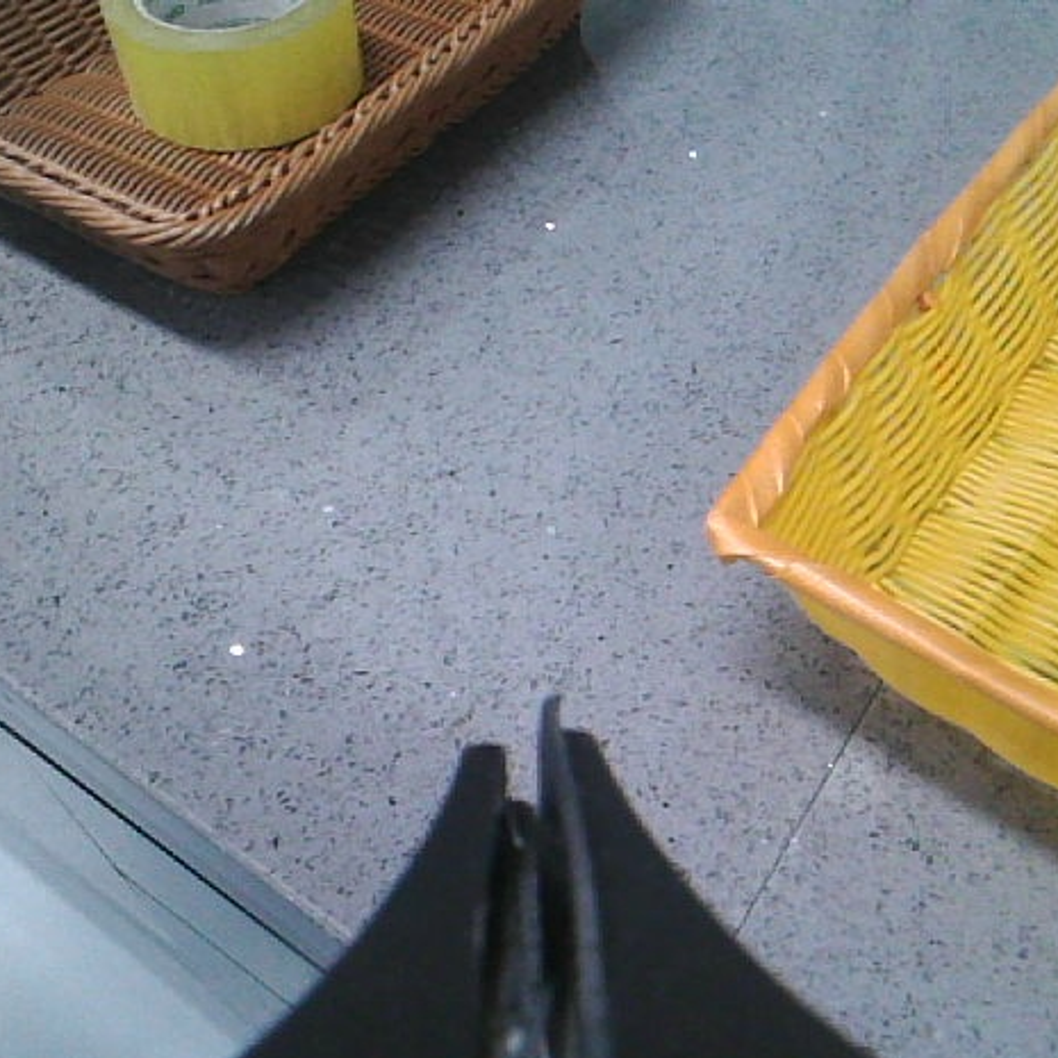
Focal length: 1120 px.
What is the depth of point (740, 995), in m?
0.07
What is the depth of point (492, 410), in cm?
43.0
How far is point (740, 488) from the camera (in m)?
0.30
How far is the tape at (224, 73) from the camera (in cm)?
49.4
